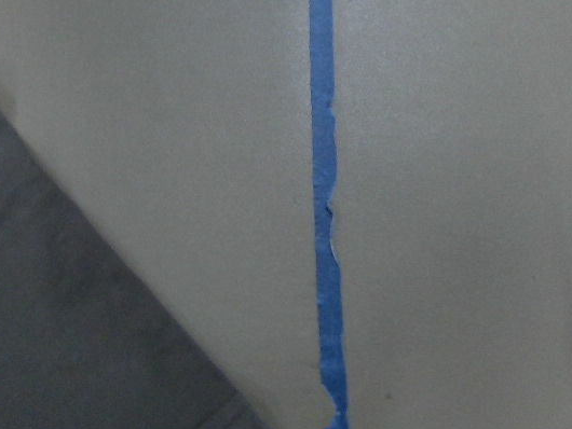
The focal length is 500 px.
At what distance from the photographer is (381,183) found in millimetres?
211

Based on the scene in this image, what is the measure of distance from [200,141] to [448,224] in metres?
0.11

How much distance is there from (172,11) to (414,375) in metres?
0.19

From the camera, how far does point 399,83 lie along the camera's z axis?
8.48 inches

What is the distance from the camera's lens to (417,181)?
0.21 metres

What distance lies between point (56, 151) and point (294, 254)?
113 millimetres

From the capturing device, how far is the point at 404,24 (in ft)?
0.71

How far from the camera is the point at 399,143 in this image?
0.21 metres

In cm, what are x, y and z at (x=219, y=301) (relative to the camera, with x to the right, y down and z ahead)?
(-2.8, 3.6, 20.8)

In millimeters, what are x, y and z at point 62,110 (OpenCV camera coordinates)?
(-100, -46, 216)

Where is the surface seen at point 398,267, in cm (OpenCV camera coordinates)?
(4.6, 2.2, 20.8)

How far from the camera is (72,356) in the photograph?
0.21m

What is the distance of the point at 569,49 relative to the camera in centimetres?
21.5

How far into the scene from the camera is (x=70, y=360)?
20.6cm

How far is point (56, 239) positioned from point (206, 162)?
7.2 cm

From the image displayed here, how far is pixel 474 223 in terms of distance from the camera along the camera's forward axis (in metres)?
0.21

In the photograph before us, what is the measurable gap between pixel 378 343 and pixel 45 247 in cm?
14.5

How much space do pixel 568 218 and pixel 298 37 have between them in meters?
0.14
